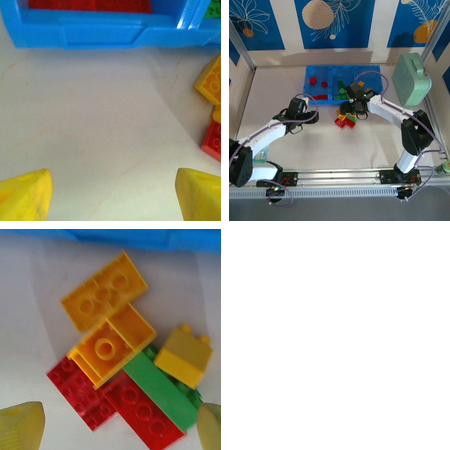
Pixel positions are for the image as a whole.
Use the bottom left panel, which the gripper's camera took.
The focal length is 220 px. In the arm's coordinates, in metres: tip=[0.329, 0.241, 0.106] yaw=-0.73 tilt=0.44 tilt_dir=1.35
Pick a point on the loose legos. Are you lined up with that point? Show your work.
Loose legos: pixel (124, 363)
Where the gripper would land: (140, 376)
Error right in the image ~ -0.009 m
Error up in the image ~ 0.012 m
Image right, in the arm's axes = (cos(yaw), sin(yaw)) = (cos(-0.73), sin(-0.73)) = (0.745, -0.667)
Image up, in the arm's axes = (-sin(yaw), cos(yaw)) = (0.667, 0.745)
Move = error right * image right + error up * image up = -0.009 * (0.745, -0.667) + 0.012 * (0.667, 0.745) = (0.001, 0.015) m
New position = tip + move = (0.329, 0.241) + (0.001, 0.015) = (0.330, 0.256) m
Length of the move = sqrt(0.001**2 + 0.015**2) = 0.015 m
Lined up (within 0.02 m)? 0.015 < 0.02, so yes
